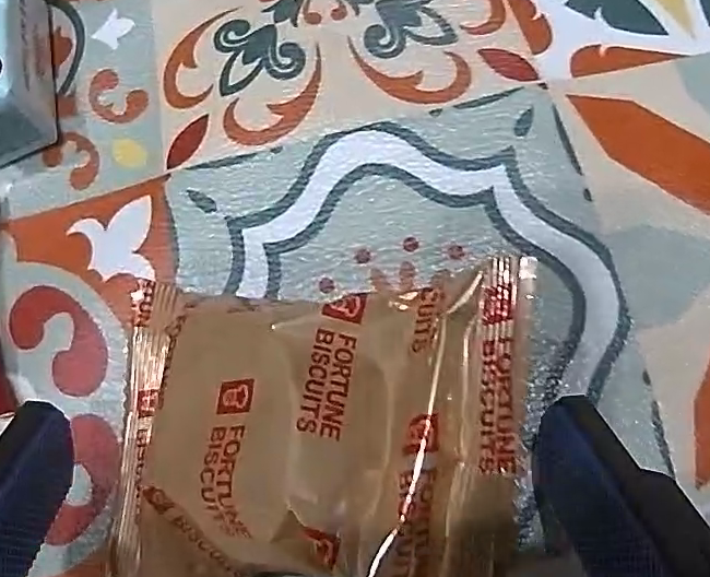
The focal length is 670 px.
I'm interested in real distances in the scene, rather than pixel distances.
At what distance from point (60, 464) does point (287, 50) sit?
0.109 meters

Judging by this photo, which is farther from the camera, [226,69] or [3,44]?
[226,69]

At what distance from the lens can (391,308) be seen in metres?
0.108

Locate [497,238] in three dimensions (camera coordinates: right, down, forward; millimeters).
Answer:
(30, -10, 138)

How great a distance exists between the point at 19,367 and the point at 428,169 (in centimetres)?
10.3

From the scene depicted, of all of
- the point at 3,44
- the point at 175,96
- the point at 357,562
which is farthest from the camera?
the point at 175,96

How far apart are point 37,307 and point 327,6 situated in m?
0.103

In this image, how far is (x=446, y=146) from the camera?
0.145 m

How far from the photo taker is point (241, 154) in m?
0.150

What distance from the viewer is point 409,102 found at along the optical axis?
0.150 metres

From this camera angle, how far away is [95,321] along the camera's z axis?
0.465ft

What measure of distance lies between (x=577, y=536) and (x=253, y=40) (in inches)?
5.24

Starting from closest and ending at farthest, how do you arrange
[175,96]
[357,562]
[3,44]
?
[357,562] < [3,44] < [175,96]

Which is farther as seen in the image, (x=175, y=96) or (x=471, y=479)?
(x=175, y=96)

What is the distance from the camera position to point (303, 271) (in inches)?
5.53

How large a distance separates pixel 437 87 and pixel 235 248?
0.194ft

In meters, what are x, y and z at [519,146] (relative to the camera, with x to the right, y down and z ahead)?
(0.037, -0.031, 0.143)

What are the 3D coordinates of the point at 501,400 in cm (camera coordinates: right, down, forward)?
(2.2, 1.7, 9.6)

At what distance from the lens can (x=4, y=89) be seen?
0.132 meters

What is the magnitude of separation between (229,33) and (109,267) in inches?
2.64

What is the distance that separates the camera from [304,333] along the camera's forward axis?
0.104 metres

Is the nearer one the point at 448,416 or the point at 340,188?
the point at 448,416

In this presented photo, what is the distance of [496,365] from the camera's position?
9.8 cm
